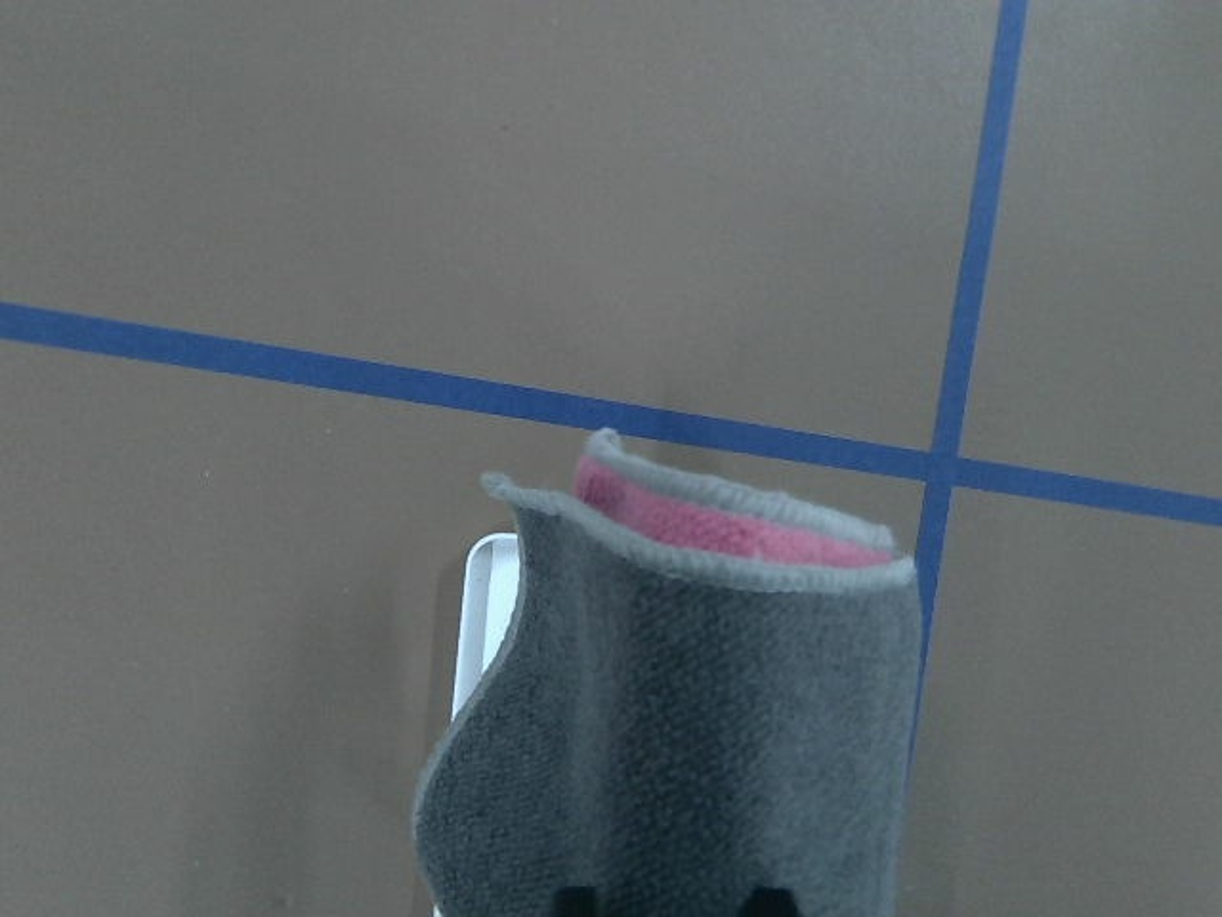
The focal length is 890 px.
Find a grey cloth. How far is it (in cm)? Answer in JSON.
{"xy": [676, 740], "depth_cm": 14.6}
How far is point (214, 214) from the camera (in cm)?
25.5
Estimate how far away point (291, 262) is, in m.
0.260
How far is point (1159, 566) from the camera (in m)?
0.330
